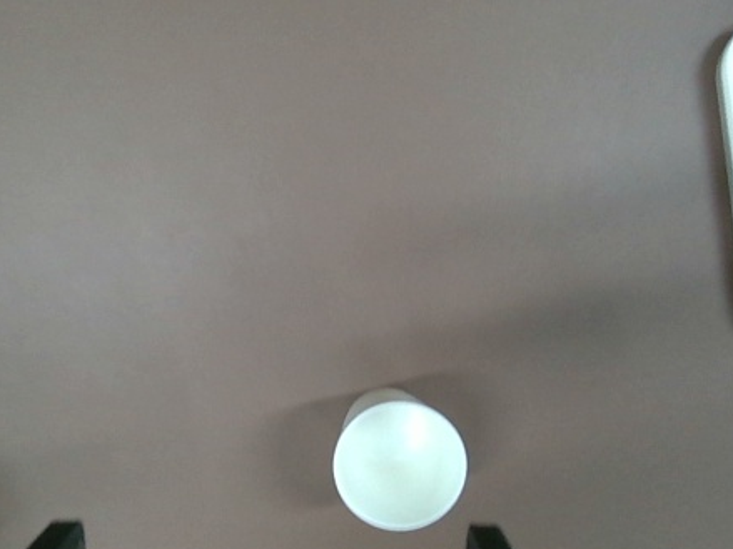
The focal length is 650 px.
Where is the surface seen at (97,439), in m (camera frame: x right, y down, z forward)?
(-0.191, 0.117, 0.439)

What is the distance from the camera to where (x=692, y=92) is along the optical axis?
1.509ft

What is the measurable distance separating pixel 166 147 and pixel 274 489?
0.250 meters

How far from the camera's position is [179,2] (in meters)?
0.430

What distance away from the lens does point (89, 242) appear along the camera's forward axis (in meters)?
0.432

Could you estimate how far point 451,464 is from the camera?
0.372 m

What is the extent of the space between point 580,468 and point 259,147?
0.319 meters

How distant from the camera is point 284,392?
1.469 feet

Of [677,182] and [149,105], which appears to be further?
[677,182]

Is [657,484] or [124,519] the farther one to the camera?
[657,484]

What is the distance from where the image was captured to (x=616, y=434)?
46.7 cm

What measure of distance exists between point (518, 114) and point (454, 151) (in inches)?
1.93

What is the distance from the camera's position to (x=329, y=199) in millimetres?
444

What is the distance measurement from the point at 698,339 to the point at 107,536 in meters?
0.443

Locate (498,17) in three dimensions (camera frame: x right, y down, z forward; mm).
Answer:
(86, -170, 447)

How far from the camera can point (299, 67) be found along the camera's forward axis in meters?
0.438

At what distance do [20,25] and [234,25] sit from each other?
0.143 meters

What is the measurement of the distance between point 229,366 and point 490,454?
19.5 cm

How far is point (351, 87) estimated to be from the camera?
0.442 meters

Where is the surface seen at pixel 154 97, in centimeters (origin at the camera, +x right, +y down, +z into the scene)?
(-14.3, -11.9, 43.1)
